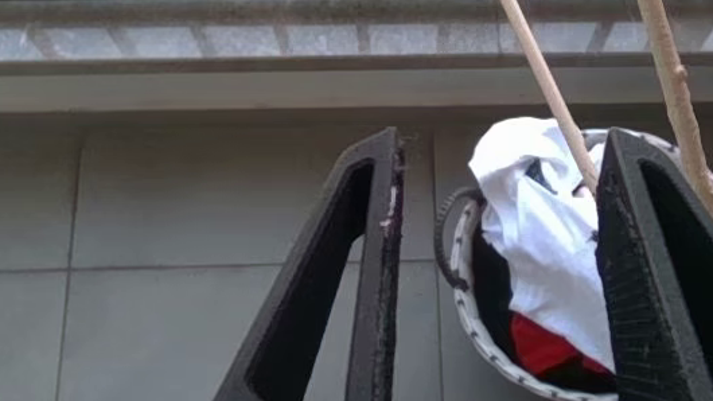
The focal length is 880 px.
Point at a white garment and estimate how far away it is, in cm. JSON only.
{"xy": [538, 218], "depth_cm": 109.1}
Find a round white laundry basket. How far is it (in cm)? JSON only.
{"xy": [550, 393], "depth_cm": 109.2}
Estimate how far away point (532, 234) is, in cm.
109.4
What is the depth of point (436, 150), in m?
1.53
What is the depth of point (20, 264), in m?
1.46
